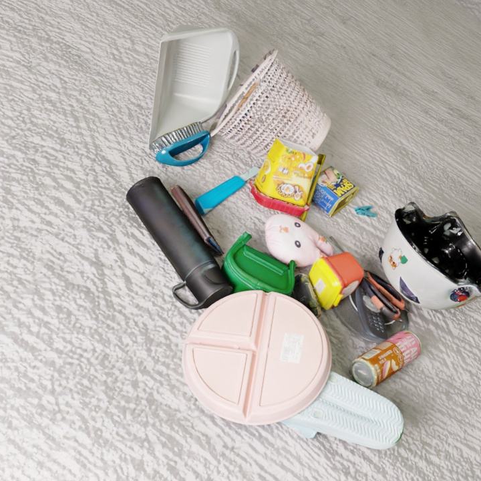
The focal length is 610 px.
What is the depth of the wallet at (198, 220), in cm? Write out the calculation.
Edges: (173, 186), (221, 255)
True size parallel to the image plane ≈ 14.8 cm
Apparent size = √((221 − 173)² + (255 − 186)²) = 84 px
Depth = focal length × true size / apparent size = 610 × 14.8 / 84 = 107.5 cm
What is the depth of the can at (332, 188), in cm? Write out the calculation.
Edges: (319, 174), (350, 200)
True size parallel to the image plane ≈ 8.9 cm
Apparent size = √((350 − 319)² + (200 − 174)²) = 40 px
Depth = focal length × true size / apparent size = 610 × 8.9 / 40 = 135.7 cm
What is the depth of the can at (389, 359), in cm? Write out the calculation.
Edges: (354, 379), (417, 337)
True size parallel to the image plane ≈ 13.6 cm
Apparent size = √((417 − 354)² + (379 − 337)²) = 76 px
Depth = focal length × true size / apparent size = 610 × 13.6 / 76 = 109.2 cm
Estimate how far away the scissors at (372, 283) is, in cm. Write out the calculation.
Edges: (329, 237), (406, 309)
True size parallel to the image plane ≈ 20.2 cm
Apparent size = √((406 − 329)² + (309 − 237)²) = 105 px
Depth = focal length × true size / apparent size = 610 × 20.2 / 105 = 117.4 cm
